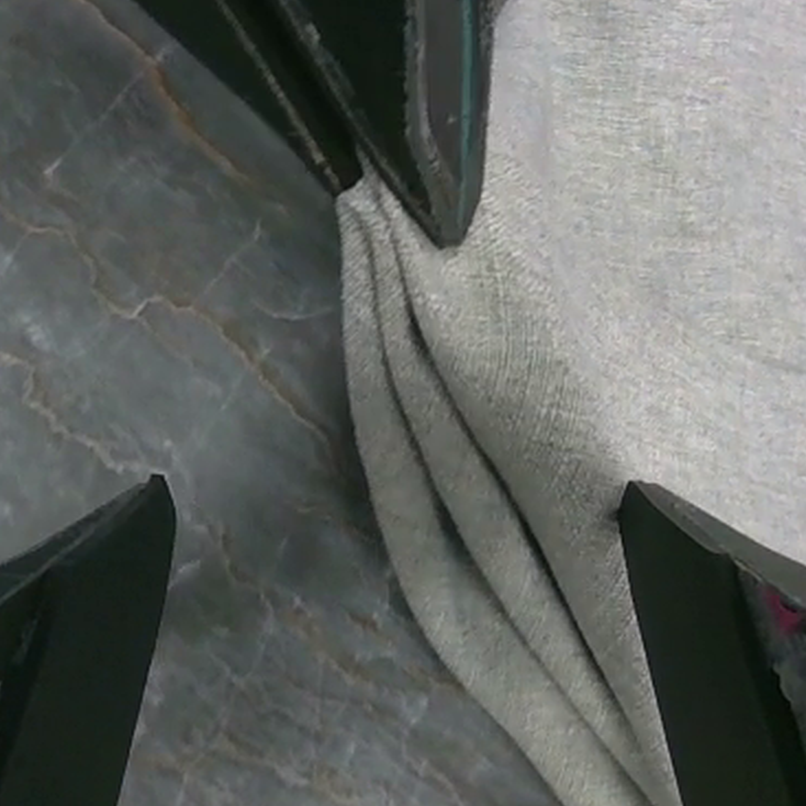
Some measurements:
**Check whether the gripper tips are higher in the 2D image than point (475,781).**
Yes.

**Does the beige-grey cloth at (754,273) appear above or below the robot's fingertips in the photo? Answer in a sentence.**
In the photo, the beige-grey cloth at (754,273) is above the robot's fingertips.

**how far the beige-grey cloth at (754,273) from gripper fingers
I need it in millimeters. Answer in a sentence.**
The straight-line distance between the gripper tips and the beige-grey cloth is 157 millimetres.

